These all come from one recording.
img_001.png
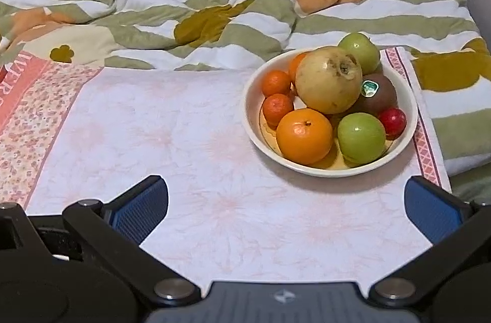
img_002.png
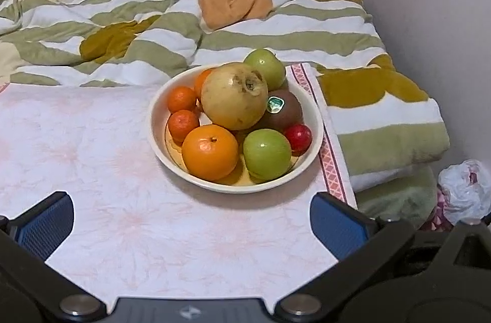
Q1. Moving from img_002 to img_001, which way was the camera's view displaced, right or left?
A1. left

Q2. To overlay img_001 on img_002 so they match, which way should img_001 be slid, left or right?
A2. left

